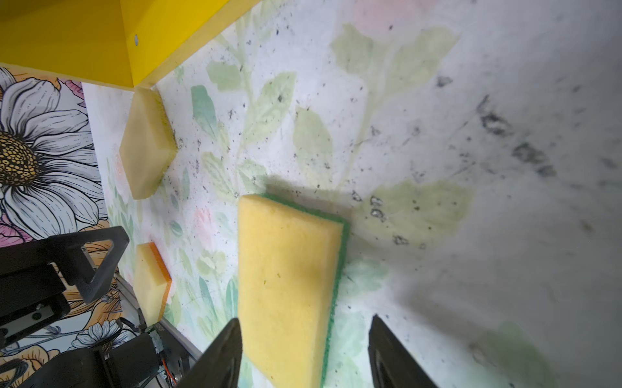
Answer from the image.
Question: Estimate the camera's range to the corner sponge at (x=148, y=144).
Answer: 223 mm

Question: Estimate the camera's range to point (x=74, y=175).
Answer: 496 mm

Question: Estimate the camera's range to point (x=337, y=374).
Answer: 139 mm

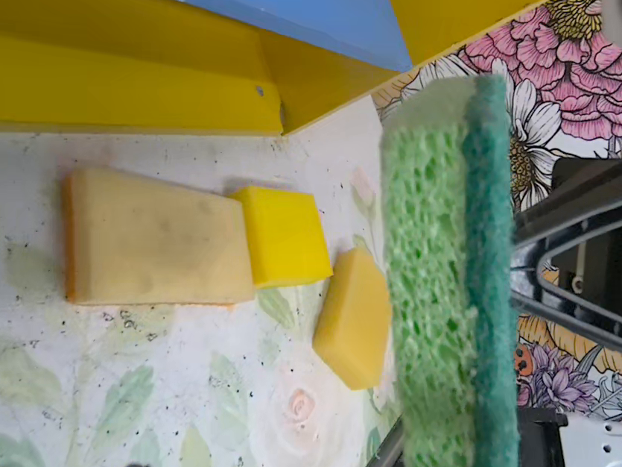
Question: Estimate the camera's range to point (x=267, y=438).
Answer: 368 mm

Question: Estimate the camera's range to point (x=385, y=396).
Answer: 502 mm

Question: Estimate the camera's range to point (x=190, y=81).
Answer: 393 mm

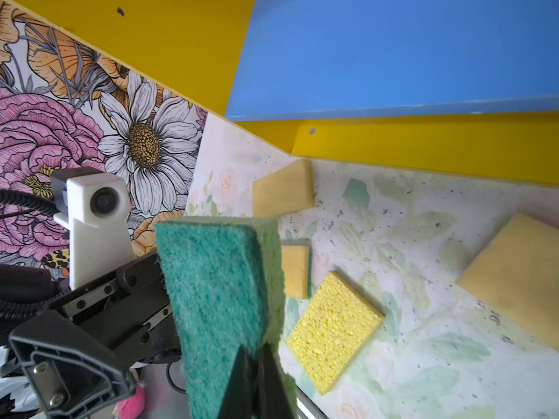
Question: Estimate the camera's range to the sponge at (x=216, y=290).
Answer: 91 mm

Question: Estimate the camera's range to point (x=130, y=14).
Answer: 213 mm

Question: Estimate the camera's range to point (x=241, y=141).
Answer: 516 mm

